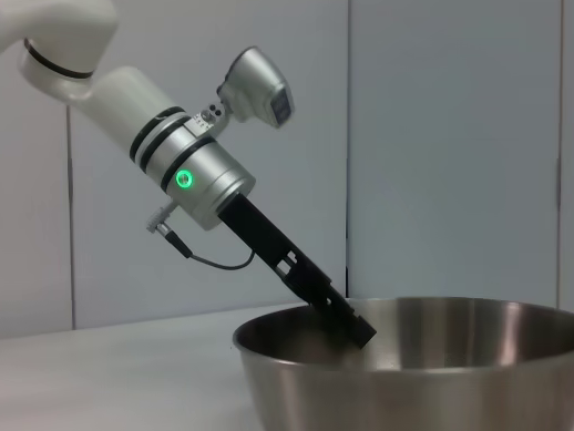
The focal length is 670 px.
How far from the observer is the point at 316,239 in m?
0.984

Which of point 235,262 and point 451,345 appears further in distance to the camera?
point 235,262

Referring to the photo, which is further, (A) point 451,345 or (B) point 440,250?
(B) point 440,250

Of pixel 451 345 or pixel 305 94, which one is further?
pixel 305 94

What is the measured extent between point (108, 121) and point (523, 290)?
46.1 cm

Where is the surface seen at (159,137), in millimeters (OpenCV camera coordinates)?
(-98, -60, 521)

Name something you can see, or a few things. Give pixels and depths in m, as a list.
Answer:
- bowl (428, 400): 0.308 m

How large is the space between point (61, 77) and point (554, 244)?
489mm

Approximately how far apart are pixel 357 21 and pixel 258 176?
26.7 cm

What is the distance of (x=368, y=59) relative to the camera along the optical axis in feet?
3.091

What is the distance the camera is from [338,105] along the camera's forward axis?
984 mm

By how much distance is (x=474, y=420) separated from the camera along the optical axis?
1.017 ft

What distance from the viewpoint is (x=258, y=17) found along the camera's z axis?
905mm

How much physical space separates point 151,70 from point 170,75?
0.081 ft

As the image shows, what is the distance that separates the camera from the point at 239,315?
88.7cm

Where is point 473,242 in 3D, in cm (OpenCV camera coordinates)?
(21.8, 3.1, 77.7)

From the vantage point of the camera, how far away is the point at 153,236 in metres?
0.852

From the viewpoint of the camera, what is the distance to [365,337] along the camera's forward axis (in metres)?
0.481
